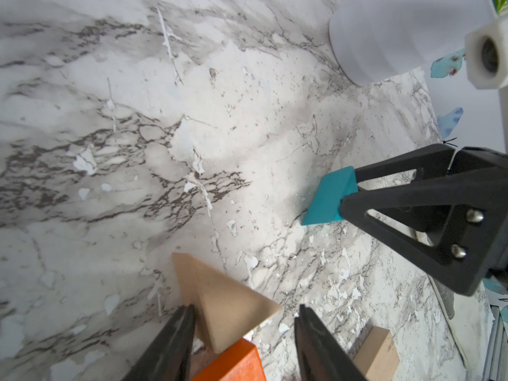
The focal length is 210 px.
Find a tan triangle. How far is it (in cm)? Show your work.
Location: (232, 308)
Edge pixels: (196, 334), (229, 276)
Size in pixels = sqrt((229 - 196)**2 + (334 - 276)**2) = 67 px
Actual size ~ 2.9 cm
Depth = focal length * actual size / size in pixels = 210 * 2.9 / 67 = 9.1 cm
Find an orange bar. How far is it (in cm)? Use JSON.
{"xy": [237, 365], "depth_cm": 10.2}
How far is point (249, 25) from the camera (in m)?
0.176
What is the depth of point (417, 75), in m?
0.446
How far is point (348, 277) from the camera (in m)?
0.195
